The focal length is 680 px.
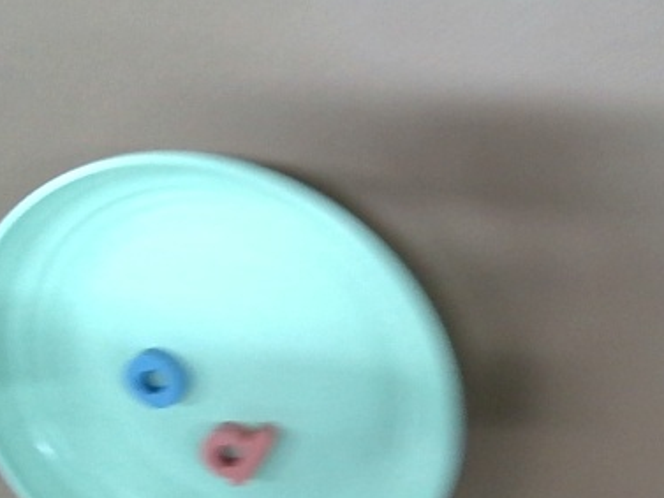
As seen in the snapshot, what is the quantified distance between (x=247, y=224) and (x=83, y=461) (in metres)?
0.137

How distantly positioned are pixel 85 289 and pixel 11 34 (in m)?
0.097

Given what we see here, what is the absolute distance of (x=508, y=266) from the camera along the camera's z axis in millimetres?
249

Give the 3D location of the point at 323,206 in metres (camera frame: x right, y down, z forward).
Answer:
(-0.002, -0.014, 0.238)

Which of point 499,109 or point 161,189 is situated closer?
point 499,109

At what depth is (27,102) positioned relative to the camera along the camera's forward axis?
0.915ft

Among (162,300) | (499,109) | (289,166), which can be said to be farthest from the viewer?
(162,300)

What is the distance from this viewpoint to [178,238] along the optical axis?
0.271 metres

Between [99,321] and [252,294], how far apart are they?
0.068 metres

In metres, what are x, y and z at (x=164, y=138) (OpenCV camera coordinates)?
(-0.061, -0.041, 0.269)

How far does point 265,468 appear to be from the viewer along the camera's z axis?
29.2 cm

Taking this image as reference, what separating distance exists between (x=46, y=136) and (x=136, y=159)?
0.054 metres

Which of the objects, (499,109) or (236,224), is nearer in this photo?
(499,109)

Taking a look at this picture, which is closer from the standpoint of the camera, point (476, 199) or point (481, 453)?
point (476, 199)

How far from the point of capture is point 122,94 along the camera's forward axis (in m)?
0.269

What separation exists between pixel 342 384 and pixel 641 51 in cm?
16.2

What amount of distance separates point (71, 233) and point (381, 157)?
121 mm

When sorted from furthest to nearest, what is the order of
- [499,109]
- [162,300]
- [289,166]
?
1. [162,300]
2. [289,166]
3. [499,109]

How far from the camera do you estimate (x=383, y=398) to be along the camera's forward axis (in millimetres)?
266

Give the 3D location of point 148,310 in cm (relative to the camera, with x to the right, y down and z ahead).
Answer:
(-7.3, 2.5, 28.4)

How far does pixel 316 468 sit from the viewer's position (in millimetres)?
285

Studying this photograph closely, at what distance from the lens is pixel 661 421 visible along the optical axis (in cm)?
24.9

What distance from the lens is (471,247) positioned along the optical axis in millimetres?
250
